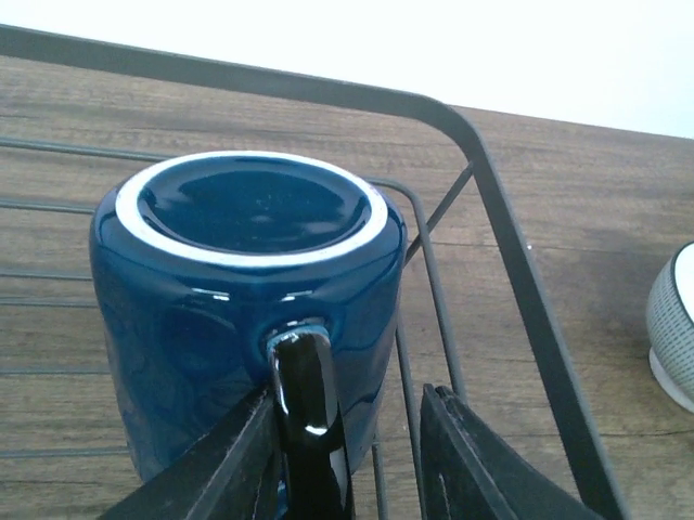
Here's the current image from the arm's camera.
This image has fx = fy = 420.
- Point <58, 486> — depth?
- Point <58, 486> appears at a camera distance of 15.5 cm.
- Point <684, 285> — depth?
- Point <684, 285> appears at a camera distance of 23.5 cm.
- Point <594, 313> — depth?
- Point <594, 313> appears at a camera distance of 26.2 cm.
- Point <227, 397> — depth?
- Point <227, 397> appears at a camera distance of 9.3 cm.
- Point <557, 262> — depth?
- Point <557, 262> appears at a camera distance of 28.4 cm.
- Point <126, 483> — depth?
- Point <126, 483> appears at a camera distance of 16.0 cm.
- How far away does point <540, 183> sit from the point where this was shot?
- From the lens, point <540, 183> is about 33.7 cm away.
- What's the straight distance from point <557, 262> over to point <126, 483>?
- Point <126, 483> lies at a distance from point <557, 262> of about 27.2 cm.
